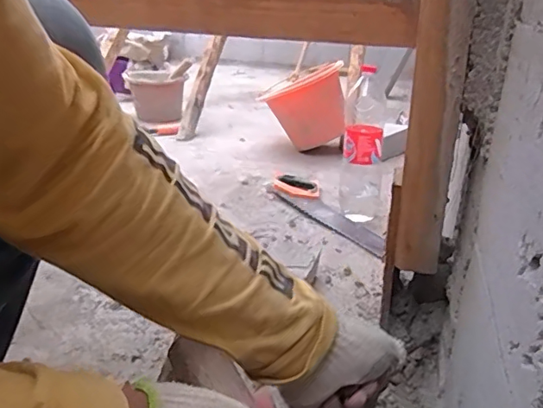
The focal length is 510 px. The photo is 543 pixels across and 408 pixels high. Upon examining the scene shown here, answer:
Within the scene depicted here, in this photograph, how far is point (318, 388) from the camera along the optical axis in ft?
1.357

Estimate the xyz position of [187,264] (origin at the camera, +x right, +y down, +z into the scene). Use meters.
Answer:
(-0.054, 0.040, 0.350)

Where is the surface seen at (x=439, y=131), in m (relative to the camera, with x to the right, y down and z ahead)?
(0.182, -0.077, 0.535)

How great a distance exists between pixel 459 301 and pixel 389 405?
5.91 inches

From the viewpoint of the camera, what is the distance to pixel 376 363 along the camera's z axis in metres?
0.420

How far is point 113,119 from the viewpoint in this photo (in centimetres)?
32.5

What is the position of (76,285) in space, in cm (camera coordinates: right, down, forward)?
(-30.3, 13.0, 84.8)

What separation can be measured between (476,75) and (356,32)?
185 millimetres

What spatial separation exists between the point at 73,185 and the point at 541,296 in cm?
26.2

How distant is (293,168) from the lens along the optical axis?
1.442 m

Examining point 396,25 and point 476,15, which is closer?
point 476,15

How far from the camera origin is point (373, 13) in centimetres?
61.4

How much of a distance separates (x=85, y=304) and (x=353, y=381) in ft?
1.753

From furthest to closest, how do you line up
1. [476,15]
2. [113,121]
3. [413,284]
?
[413,284] > [476,15] > [113,121]

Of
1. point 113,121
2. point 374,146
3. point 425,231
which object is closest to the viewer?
point 113,121

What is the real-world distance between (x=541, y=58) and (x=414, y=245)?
301 mm

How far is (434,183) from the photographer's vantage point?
55.8 centimetres

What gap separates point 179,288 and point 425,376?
39.3 centimetres

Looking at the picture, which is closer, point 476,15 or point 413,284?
point 476,15

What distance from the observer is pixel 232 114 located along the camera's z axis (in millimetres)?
2205

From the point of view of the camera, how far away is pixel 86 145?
0.310 m

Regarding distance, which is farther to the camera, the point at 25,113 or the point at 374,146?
the point at 374,146

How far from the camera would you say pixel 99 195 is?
314 mm
